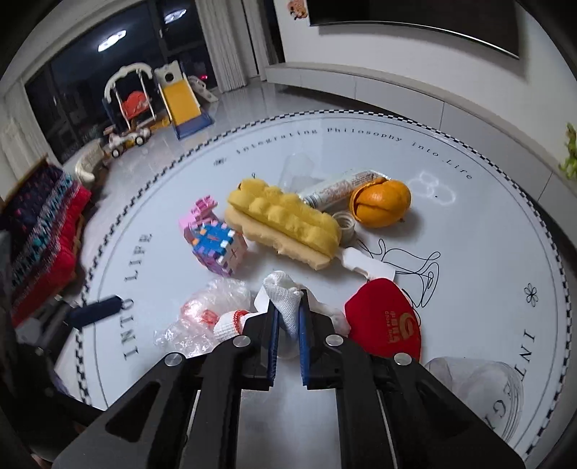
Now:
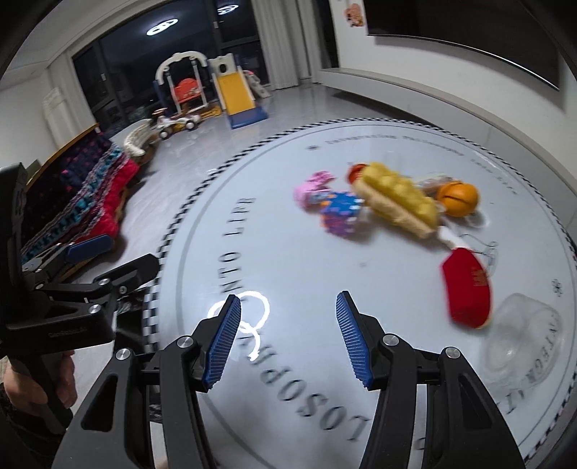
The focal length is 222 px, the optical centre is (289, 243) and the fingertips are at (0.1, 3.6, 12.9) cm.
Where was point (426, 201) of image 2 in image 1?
[317, 221]
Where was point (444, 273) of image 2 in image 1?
[347, 318]
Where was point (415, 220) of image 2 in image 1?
[301, 250]
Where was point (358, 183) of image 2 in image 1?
[228, 211]
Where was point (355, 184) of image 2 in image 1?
[227, 212]
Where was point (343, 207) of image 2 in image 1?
[212, 246]
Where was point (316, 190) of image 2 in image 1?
[195, 223]
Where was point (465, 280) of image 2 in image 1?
[376, 332]
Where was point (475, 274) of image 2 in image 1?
[392, 323]
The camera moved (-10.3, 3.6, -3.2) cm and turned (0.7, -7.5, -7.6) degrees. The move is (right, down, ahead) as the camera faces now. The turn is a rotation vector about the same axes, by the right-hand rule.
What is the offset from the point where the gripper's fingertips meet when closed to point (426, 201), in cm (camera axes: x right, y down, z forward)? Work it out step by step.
Same point in image 1: (317, 221)
Lens distortion: too large to triangulate
Estimated depth ≈ 20.7 cm
Right of the camera ≈ 15.1 cm
Down from the camera ≈ -4.7 cm
Offset = (right, down, depth) - fingertips = (15.1, -4.7, 20.7) - (0.1, 3.6, 12.9) = (15.0, -8.3, 7.8) cm
Between the fingers? no
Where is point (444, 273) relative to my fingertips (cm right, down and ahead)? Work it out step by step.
Same point in image 1: (347, 318)
Lens distortion: too large to triangulate
Estimated depth ≈ 18.7 cm
Right of the camera ≈ 16.1 cm
Down from the camera ≈ 3.1 cm
Offset = (right, down, depth) - fingertips = (16.1, 3.1, 18.7) - (0.1, 3.6, 12.9) = (16.0, -0.5, 5.8) cm
Between the fingers? no
